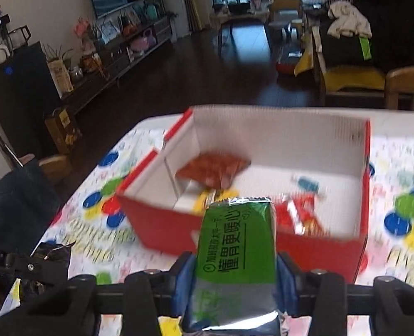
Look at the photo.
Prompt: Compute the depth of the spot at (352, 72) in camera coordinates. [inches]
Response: 71.1

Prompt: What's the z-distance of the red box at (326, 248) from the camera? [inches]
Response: 10.2

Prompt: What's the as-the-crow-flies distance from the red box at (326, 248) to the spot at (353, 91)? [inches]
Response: 78.2

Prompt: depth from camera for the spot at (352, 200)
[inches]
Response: 16.1

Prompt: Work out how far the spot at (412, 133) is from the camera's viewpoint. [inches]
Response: 19.6

